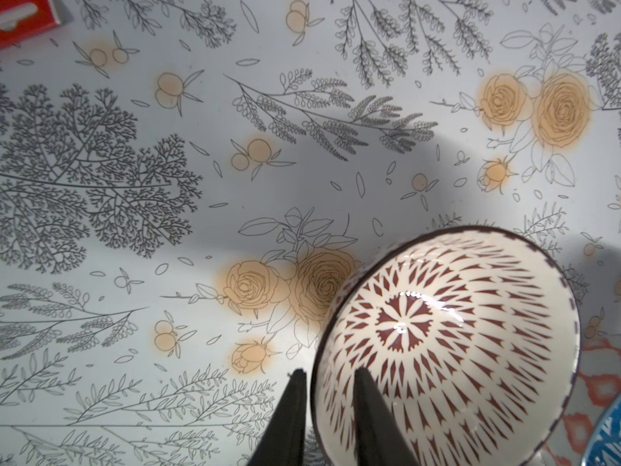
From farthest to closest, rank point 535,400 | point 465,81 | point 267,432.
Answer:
1. point 465,81
2. point 535,400
3. point 267,432

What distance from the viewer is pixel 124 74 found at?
0.409 feet

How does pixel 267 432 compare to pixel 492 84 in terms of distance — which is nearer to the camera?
pixel 267 432

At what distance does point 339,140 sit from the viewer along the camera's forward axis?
0.138 m

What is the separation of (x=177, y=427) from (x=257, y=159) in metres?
0.148

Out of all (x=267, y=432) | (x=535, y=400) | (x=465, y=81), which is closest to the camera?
(x=267, y=432)

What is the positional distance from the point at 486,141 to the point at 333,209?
0.098 m

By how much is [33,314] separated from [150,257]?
2.38 inches

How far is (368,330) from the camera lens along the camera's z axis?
0.141 metres

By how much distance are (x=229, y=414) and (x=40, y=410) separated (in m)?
0.094

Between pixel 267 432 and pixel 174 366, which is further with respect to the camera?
pixel 174 366

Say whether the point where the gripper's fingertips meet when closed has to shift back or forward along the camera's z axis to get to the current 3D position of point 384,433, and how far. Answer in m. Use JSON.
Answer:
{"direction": "back", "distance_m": 0.034}

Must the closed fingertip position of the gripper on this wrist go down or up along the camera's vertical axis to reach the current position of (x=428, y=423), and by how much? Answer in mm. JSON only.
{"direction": "down", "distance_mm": 42}

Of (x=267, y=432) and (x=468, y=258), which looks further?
(x=468, y=258)

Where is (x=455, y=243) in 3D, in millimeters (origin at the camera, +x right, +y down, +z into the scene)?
(61, 4, 105)

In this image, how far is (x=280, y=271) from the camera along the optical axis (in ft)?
0.481

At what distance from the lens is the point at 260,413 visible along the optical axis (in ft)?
0.520

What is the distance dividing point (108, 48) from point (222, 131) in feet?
0.185

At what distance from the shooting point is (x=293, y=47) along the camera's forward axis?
129mm

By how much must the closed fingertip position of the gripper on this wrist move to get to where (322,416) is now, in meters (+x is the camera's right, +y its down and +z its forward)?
(-0.002, 0.015, 0.004)

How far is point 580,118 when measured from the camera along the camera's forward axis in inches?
5.90

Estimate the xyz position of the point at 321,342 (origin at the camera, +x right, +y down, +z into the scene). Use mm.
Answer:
(4, 35, 90)

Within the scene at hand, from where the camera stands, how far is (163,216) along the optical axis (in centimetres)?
13.6

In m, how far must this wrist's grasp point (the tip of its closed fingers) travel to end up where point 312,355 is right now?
0.064

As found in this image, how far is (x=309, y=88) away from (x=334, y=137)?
1.01 inches

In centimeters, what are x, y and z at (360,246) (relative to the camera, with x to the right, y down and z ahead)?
(2.9, 0.7, 14.9)

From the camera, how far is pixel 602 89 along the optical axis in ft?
0.487
